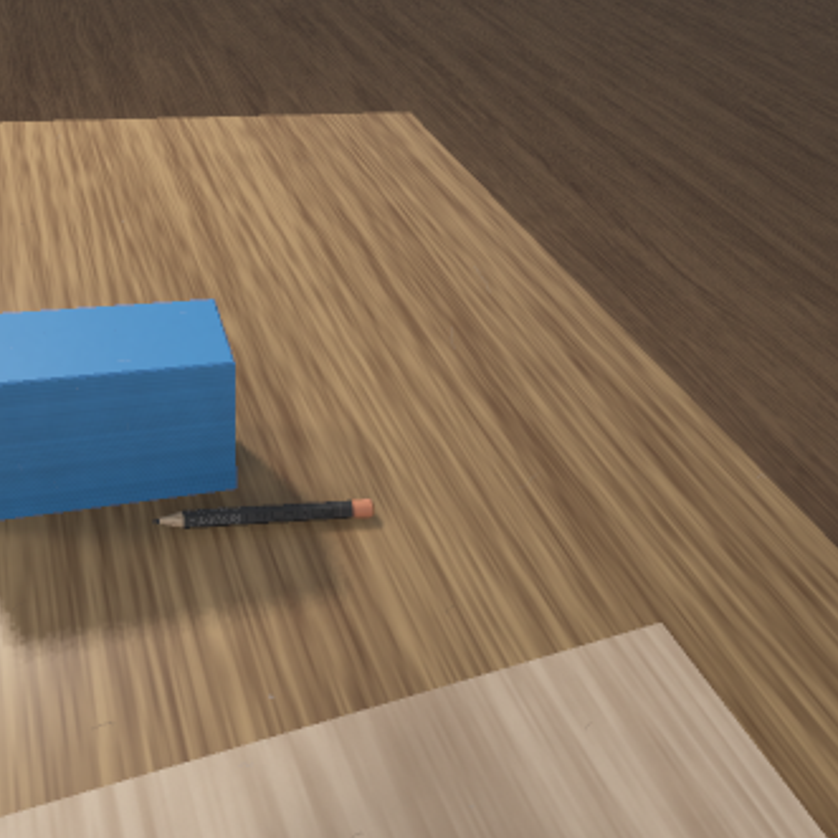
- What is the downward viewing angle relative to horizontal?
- ~38°.
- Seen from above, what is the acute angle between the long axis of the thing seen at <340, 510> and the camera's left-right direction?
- ~14°.
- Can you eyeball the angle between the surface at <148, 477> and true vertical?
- ~0°.
